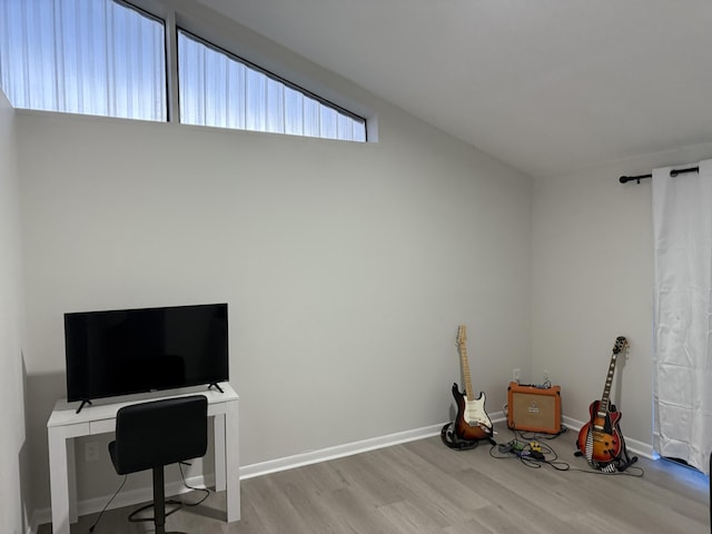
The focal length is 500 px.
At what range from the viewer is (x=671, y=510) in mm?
2865

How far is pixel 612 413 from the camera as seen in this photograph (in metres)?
3.49

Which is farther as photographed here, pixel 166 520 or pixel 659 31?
pixel 166 520

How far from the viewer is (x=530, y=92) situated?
125 inches

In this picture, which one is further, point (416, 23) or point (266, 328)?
point (266, 328)

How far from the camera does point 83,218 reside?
2.89 m

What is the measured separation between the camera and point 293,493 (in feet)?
10.2

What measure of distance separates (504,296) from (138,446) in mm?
3138

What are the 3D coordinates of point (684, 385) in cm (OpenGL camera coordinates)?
(217, -78, -331)

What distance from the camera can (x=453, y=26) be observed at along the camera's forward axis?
8.98 feet

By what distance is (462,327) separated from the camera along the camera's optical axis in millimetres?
4148

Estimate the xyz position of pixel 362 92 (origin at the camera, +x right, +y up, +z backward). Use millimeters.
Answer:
(45, 1294, -3740)

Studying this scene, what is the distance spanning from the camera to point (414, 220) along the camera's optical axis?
13.0 ft

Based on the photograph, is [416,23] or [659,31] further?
[416,23]

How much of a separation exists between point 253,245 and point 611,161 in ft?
8.95

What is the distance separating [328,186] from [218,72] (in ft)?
3.46

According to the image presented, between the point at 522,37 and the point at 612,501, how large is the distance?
2.69m

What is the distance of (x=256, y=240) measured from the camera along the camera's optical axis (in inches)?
132

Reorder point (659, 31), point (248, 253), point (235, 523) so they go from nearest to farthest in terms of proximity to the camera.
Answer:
1. point (659, 31)
2. point (235, 523)
3. point (248, 253)

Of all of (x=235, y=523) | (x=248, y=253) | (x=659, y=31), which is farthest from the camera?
(x=248, y=253)

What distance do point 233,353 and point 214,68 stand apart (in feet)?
6.25

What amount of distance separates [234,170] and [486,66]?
1.70 metres

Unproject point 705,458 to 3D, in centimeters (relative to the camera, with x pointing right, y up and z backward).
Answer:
(223, -122, -320)
